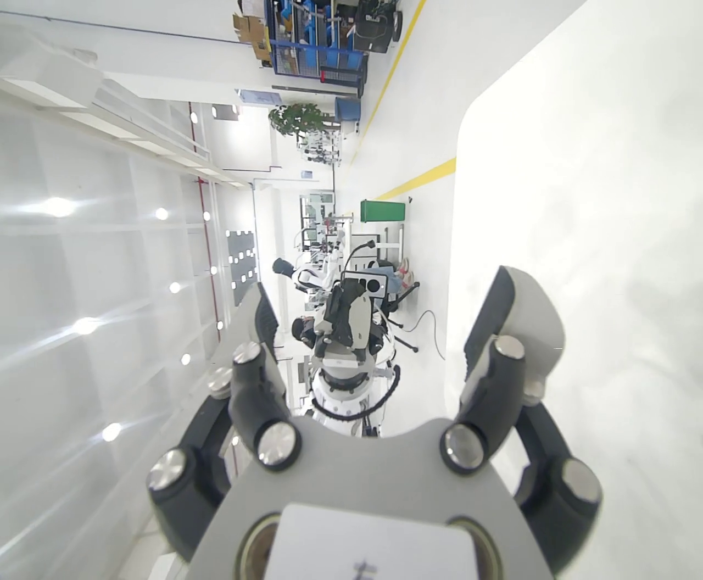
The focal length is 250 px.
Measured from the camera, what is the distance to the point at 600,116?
21.7 centimetres

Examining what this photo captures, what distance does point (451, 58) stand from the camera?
67.02 inches

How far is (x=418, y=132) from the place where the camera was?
2296 mm

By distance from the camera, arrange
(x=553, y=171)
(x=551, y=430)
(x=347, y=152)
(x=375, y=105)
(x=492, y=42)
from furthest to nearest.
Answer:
(x=347, y=152) > (x=375, y=105) > (x=492, y=42) > (x=553, y=171) > (x=551, y=430)

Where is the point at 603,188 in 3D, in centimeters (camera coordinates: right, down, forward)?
(20.4, -7.3, 21.6)

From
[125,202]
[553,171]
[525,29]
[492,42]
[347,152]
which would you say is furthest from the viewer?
[347,152]

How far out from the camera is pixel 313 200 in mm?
7095

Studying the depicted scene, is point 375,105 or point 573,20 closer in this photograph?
point 573,20

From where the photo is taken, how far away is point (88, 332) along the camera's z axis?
380.4 cm

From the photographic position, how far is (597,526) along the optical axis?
0.725 feet

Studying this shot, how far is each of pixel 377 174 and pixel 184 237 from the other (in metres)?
4.885

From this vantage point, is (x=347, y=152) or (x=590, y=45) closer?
(x=590, y=45)

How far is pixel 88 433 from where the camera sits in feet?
11.977

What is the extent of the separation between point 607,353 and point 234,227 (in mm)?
8082

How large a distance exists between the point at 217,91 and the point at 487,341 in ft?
19.545

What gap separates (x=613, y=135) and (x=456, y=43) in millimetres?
2036

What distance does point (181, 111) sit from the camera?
5699 millimetres

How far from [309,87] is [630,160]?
18.004 feet

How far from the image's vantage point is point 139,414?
437.0 centimetres

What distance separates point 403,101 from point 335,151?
4.274m

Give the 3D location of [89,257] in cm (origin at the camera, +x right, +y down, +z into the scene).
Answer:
(-456.1, -21.5, 394.3)

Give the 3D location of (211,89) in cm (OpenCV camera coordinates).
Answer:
(-279.8, -315.4, 424.2)

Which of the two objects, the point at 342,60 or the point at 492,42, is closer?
the point at 492,42
